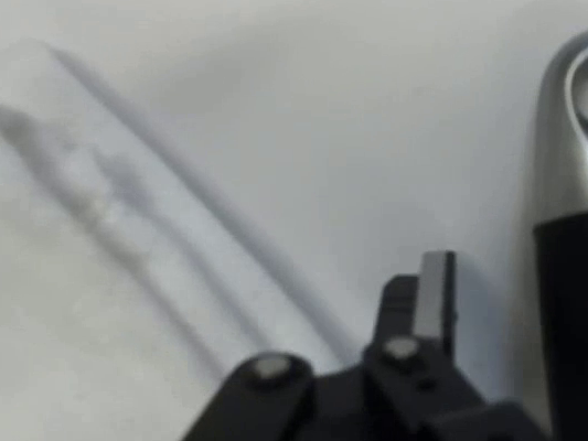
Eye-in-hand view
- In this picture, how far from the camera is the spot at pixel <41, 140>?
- Around 17.2 cm.
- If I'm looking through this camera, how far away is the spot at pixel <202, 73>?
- It's about 17.9 cm away.
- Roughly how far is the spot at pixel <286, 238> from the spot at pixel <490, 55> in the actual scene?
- About 5.9 cm.
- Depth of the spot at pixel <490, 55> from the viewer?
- The spot at pixel <490, 55> sits about 16.3 cm away.
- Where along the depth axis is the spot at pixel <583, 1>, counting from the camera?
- Approximately 15.6 cm.
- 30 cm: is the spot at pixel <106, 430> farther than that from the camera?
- no
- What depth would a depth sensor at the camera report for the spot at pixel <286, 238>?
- It's roughly 18.1 cm from the lens.
